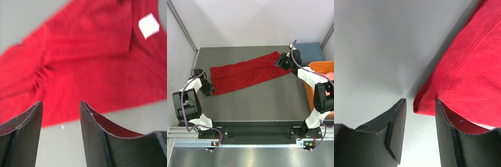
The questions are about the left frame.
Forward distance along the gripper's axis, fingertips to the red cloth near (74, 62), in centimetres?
roughly 13.2 centimetres
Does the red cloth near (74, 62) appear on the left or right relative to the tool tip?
right
